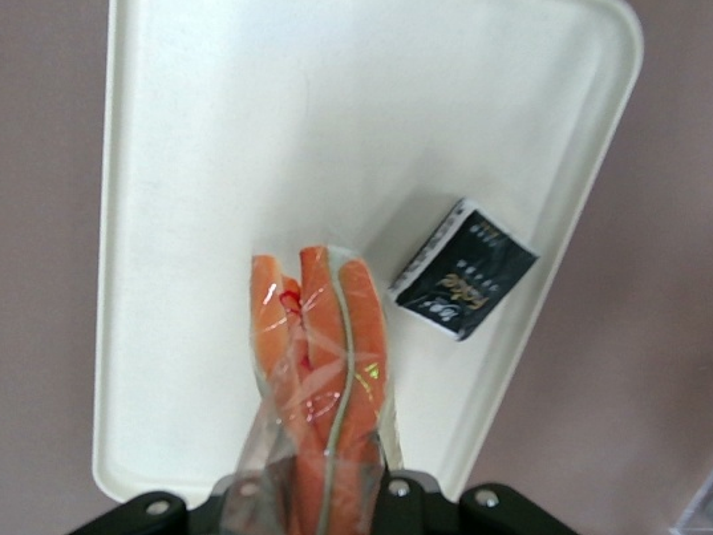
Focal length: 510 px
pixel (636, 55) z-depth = 27 cm
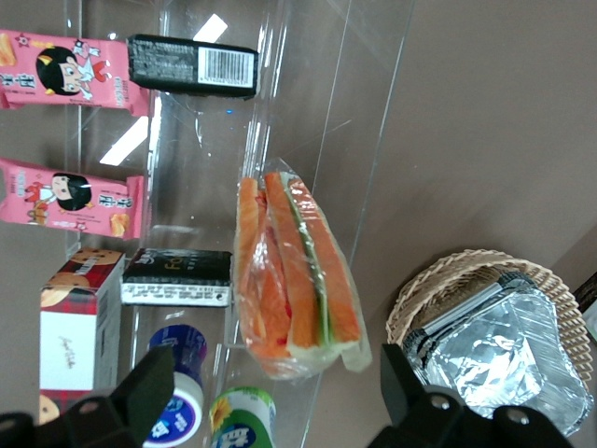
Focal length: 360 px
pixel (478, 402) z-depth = 45 cm
